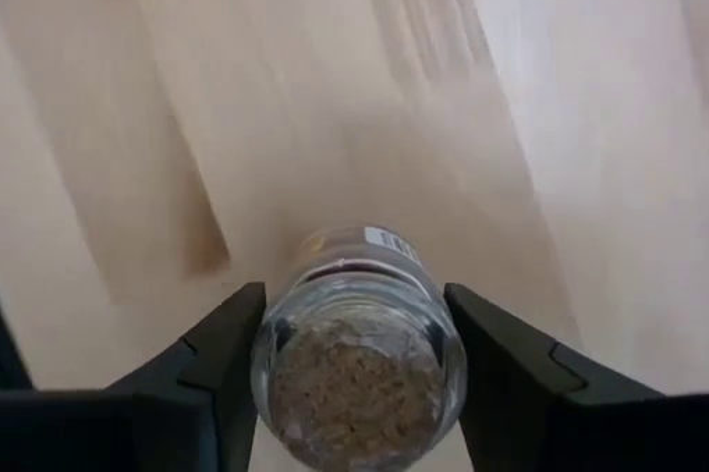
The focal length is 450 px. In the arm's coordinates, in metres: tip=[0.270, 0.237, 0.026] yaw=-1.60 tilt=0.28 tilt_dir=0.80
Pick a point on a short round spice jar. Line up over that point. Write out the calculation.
Short round spice jar: pixel (355, 350)
Where the gripper would land: (355, 300)
Offset right in the picture ~ 0.005 m
Offset up in the picture ~ 0.005 m (as if seen from straight overhead; perspective puts the point's pixel below the landing spot)
Picture right, in the arm's axes = (cos(yaw), sin(yaw)) = (cos(-1.60), sin(-1.60)) = (-0.029, -1.000)
Picture up, in the arm's axes = (-sin(yaw), cos(yaw)) = (1.000, -0.029)
Move = offset right * picture right + offset up * picture up = 0.005 * (-0.029, -1.000) + 0.005 * (1.000, -0.029) = (0.005, -0.005) m
Goal = tip + move = (0.270, 0.237) + (0.005, -0.005) = (0.275, 0.232) m
Distance to move = sqrt(0.005**2 + (-0.005)**2) = 0.007 m
Lined up already (within 0.02 m)? 0.007 < 0.02, so yes
